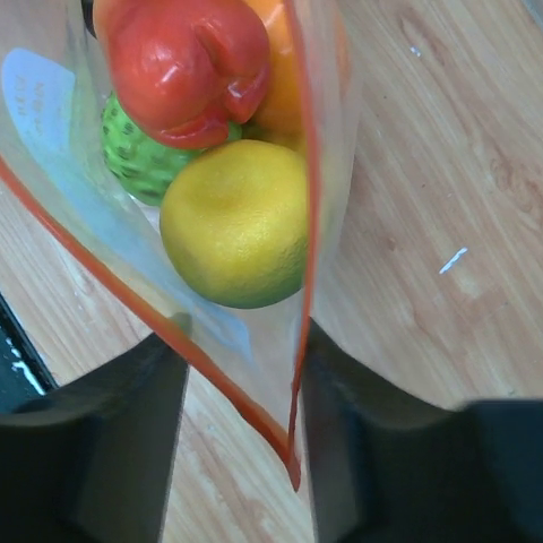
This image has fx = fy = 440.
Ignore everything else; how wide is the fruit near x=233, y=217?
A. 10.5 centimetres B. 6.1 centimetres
B
